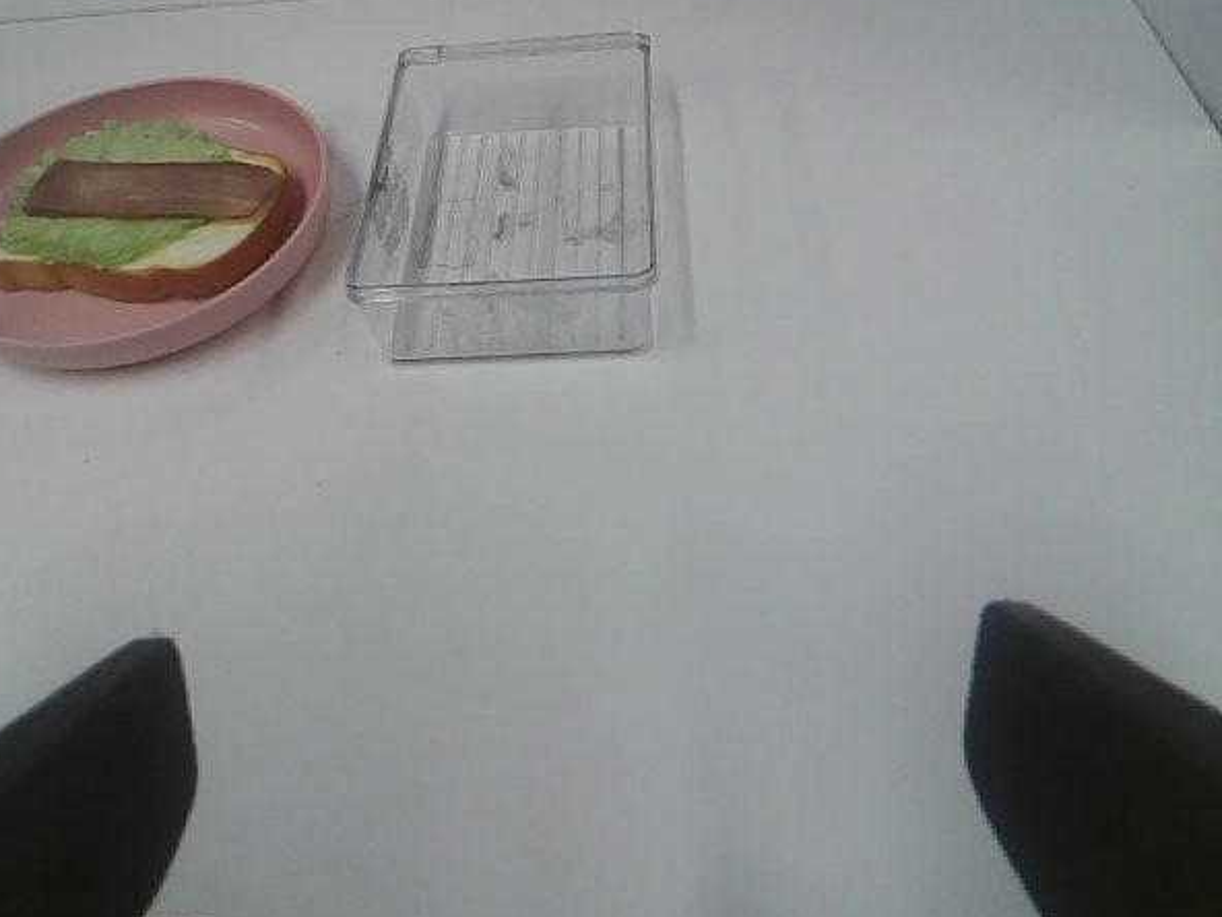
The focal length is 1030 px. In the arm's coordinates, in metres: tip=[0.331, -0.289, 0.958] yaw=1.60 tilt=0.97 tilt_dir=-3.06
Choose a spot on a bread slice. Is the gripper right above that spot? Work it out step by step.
Bread slice: pixel (215, 255)
Spot straight below the gripper: below the picture
Gap right in the picture ≈ -0.172 m
Gap up in the picture ≈ 0.301 m
Picture right, in the arm's axes = (cos(yaw), sin(yaw)) = (cos(1.60), sin(1.60)) = (-0.029, 1.000)
Picture up, in the arm's axes = (-sin(yaw), cos(yaw)) = (-1.000, -0.029)
Move = gap right × picture right + gap up × picture up = -0.172 × (-0.029, 1.000) + 0.301 × (-1.000, -0.029) = (-0.296, -0.181) m
Goal = tip + move = (0.331, -0.289) + (-0.296, -0.181) = (0.035, -0.470) m
Distance to move = √((-0.296)² + (-0.181)²) = 0.347 m
Lined up (within 0.02 m)? 0.347 ≥ 0.02, so no
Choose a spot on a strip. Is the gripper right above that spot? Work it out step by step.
Strip: pixel (219, 188)
Spot straight below the gripper: below the picture
Gap right in the picture ≈ -0.177 m
Gap up in the picture ≈ 0.343 m
Picture right, in the arm's axes = (cos(yaw), sin(yaw)) = (cos(1.60), sin(1.60)) = (-0.029, 1.000)
Picture up, in the arm's axes = (-sin(yaw), cos(yaw)) = (-1.000, -0.029)
Move = gap right × picture right + gap up × picture up = -0.177 × (-0.029, 1.000) + 0.343 × (-1.000, -0.029) = (-0.338, -0.187) m
Goal = tip + move = (0.331, -0.289) + (-0.338, -0.187) = (-0.007, -0.476) m
Distance to move = √((-0.338)² + (-0.187)²) = 0.386 m
Lined up (within 0.02 m)? 0.386 ≥ 0.02, so no
